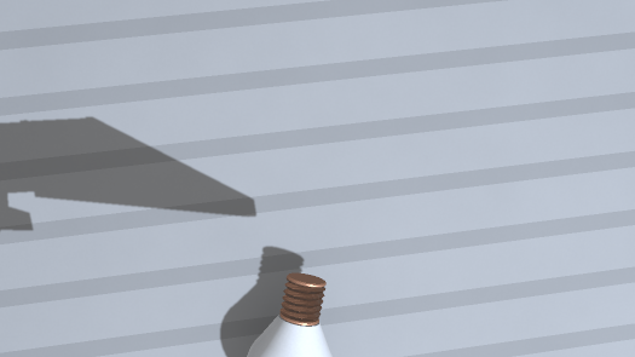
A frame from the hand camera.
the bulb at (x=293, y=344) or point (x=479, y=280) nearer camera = The bulb at (x=293, y=344)
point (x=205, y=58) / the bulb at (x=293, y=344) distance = 10 centimeters
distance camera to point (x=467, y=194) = 20 centimeters
